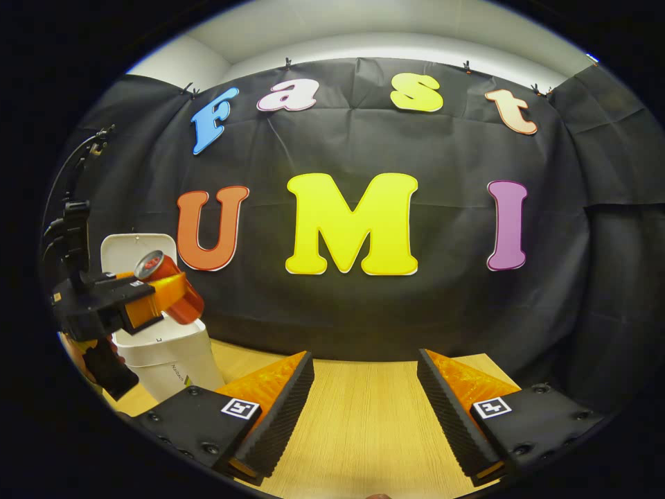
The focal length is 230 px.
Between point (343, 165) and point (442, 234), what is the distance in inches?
14.30

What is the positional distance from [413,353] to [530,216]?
0.65 meters

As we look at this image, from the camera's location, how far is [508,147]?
0.51 metres

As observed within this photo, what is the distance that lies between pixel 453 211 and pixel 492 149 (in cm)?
31.9

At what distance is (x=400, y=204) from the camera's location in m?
0.57

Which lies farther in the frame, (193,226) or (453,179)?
(193,226)

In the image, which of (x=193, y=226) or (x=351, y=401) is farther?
(x=193, y=226)

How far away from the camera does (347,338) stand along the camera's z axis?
25.00 inches

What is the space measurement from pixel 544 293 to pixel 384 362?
643 mm

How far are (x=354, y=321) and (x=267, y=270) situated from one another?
30.9 cm

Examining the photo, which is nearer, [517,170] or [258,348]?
[517,170]

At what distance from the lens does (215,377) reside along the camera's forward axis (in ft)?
1.13

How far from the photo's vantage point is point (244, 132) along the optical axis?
2.227ft

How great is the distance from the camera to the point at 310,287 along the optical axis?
0.62 metres

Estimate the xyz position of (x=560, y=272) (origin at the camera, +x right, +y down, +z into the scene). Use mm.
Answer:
(798, 88, 470)

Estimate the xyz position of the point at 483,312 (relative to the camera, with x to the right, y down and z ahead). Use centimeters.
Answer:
(46.7, 22.5, 55.2)

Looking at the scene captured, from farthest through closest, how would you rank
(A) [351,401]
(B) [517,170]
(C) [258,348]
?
(C) [258,348] > (B) [517,170] > (A) [351,401]

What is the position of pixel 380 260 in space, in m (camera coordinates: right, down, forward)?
(0.129, 0.033, 0.585)

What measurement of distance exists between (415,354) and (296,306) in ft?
1.39

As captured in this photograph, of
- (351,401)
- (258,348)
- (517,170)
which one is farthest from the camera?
(258,348)

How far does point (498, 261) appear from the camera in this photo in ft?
1.72

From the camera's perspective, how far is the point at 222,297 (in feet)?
2.23

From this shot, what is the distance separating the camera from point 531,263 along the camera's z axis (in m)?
0.50
